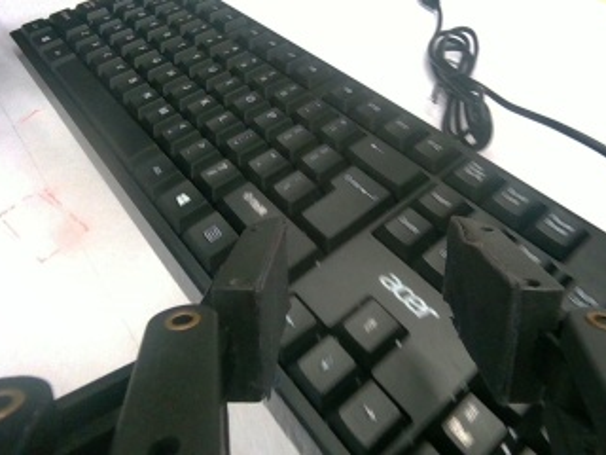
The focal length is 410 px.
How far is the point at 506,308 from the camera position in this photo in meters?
0.070

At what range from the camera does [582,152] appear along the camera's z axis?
0.201 m

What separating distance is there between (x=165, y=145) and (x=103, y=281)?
0.069m

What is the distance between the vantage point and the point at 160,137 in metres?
0.203

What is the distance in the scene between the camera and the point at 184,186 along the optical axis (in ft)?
0.586

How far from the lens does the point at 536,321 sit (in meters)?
0.068

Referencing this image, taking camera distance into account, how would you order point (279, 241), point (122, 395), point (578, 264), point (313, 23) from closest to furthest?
point (122, 395)
point (279, 241)
point (578, 264)
point (313, 23)

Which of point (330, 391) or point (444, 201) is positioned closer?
point (330, 391)

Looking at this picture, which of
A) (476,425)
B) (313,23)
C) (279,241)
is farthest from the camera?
(313,23)

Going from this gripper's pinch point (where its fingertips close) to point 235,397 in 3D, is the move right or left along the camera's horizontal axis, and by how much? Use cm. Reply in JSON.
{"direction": "left", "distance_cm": 2.9}

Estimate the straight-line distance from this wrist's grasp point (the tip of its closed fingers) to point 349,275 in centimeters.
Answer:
3.8

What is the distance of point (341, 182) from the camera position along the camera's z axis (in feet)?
0.557

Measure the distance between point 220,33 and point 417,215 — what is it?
0.183 meters

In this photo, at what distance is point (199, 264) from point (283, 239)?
0.073 metres

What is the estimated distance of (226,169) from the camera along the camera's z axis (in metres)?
0.181

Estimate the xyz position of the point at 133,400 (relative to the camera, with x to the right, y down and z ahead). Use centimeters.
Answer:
(-2.2, 2.2, 5.4)

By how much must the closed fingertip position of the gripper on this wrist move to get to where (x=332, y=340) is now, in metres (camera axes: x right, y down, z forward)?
(-0.007, 0.030, 0.020)

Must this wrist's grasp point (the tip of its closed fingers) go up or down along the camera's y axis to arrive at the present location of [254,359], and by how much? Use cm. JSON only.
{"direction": "down", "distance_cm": 1.7}

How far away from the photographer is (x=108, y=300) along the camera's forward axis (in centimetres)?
16.9

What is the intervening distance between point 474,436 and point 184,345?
89mm

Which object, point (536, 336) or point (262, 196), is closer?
point (536, 336)

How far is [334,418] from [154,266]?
0.330 feet

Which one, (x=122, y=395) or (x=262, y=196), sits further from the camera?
(x=262, y=196)

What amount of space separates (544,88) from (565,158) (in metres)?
0.063

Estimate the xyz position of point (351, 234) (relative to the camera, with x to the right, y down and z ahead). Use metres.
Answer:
(0.019, 0.003, 0.158)

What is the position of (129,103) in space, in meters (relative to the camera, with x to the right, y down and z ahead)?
(-0.091, -0.065, 0.222)

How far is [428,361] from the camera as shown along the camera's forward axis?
12.7 cm
